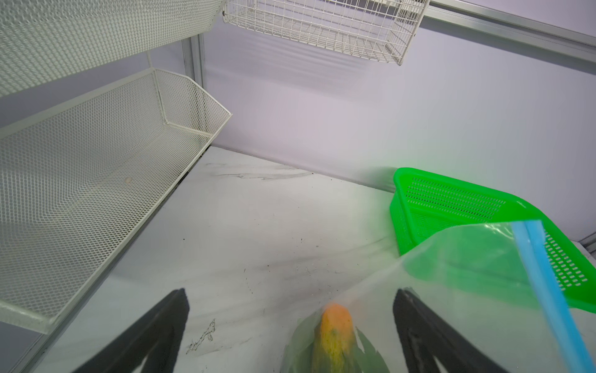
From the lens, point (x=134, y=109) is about 333 millimetres away.
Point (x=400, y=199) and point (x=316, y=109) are 280 millimetres apart.
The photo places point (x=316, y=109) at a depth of 530 millimetres.
